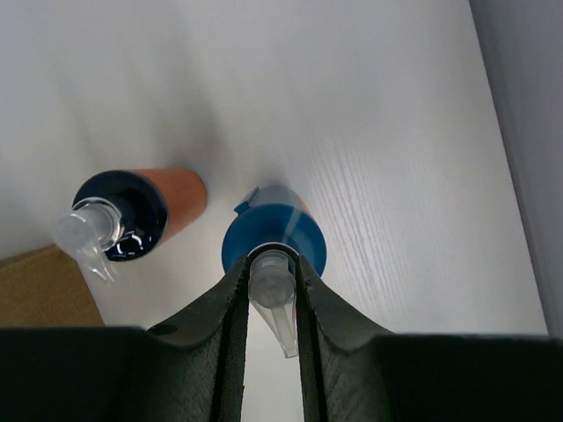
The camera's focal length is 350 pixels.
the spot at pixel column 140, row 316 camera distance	348 mm
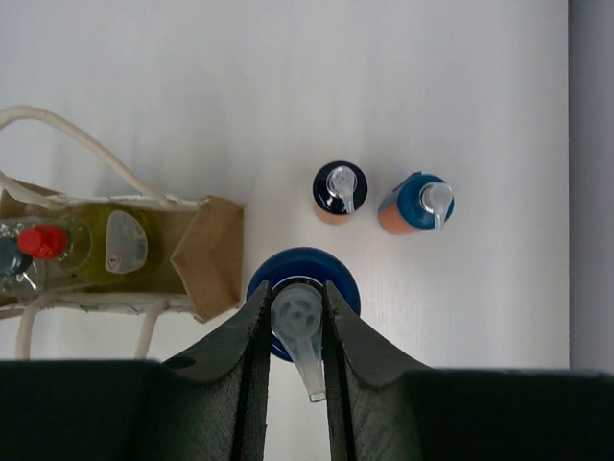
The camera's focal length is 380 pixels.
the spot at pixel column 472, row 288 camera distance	496 mm
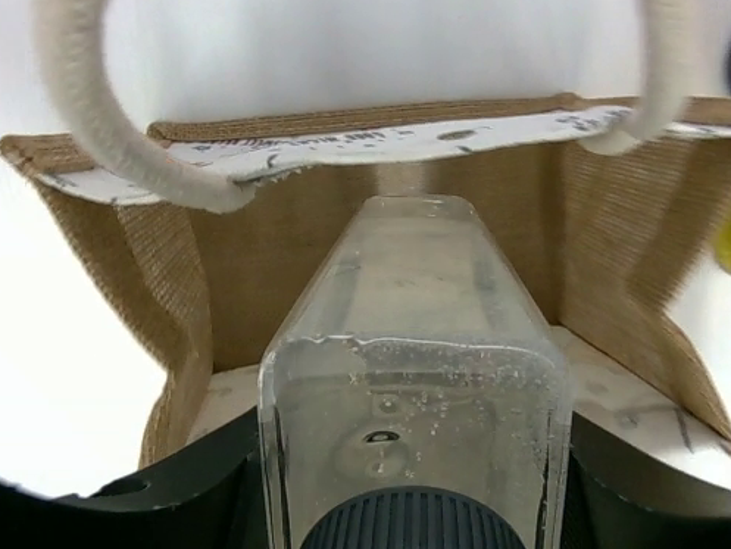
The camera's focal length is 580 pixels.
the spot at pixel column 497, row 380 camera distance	86 mm
